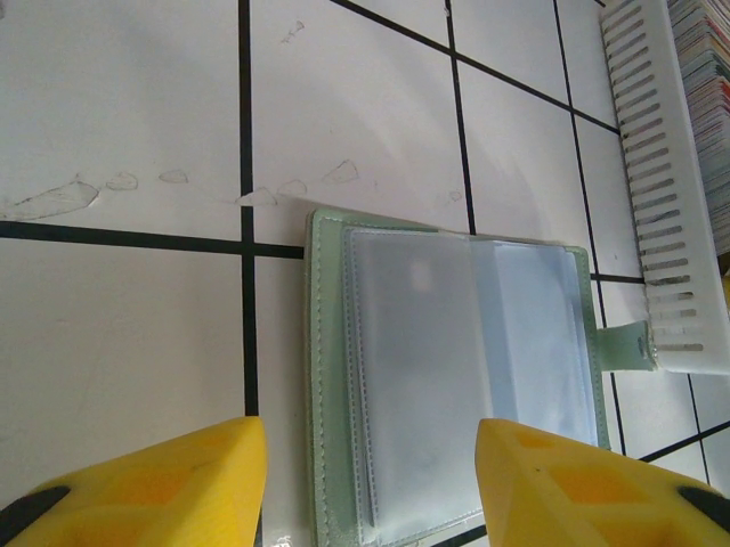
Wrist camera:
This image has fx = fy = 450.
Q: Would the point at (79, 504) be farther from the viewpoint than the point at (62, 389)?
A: No.
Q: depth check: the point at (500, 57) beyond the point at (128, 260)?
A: Yes.
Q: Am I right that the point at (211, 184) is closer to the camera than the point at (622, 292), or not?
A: Yes.
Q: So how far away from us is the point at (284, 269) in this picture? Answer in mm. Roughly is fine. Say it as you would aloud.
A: One hundred thirty-seven millimetres.
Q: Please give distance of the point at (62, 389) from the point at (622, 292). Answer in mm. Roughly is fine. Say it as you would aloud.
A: Two hundred seventy millimetres.
